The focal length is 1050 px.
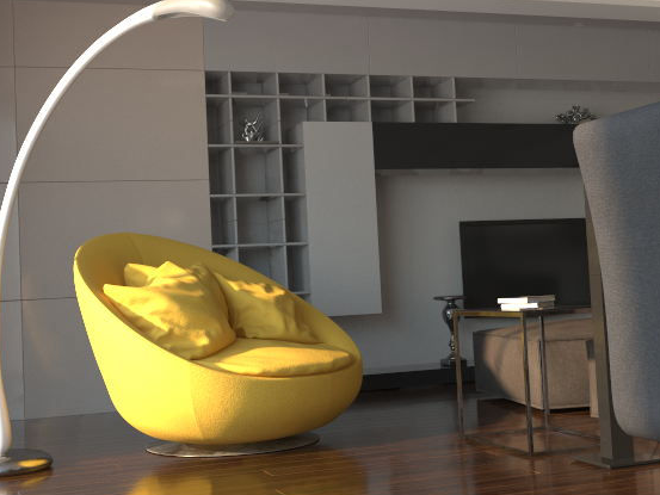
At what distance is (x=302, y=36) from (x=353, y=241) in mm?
1395

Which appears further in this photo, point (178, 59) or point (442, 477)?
point (178, 59)

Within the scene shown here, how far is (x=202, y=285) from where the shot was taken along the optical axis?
4.73m

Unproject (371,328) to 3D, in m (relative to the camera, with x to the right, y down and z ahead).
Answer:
(0.29, 0.57, 7.36)

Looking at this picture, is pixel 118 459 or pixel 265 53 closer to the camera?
pixel 118 459

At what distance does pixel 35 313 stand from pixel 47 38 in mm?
1653

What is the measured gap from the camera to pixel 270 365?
4.34m

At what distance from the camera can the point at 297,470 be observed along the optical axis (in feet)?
13.2

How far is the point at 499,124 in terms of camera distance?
24.1 ft

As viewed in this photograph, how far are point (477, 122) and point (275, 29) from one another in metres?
1.78

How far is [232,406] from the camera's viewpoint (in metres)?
4.19

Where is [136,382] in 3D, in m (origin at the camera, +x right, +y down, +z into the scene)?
(-0.77, 0.54, 4.21)

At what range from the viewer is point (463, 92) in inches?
303

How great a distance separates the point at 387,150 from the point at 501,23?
4.29ft

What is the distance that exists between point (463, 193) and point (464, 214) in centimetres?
15

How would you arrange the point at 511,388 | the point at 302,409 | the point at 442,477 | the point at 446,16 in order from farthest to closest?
the point at 446,16
the point at 511,388
the point at 302,409
the point at 442,477

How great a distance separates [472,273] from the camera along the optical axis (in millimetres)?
7496

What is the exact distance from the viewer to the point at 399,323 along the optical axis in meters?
7.43

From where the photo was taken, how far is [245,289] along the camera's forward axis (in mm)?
5116

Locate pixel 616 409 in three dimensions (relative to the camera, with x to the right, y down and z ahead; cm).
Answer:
(51, 29, 189)

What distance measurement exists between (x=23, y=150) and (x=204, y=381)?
1.20 meters

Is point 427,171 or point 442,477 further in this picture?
point 427,171

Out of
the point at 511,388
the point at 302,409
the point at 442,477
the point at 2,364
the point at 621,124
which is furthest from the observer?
the point at 2,364
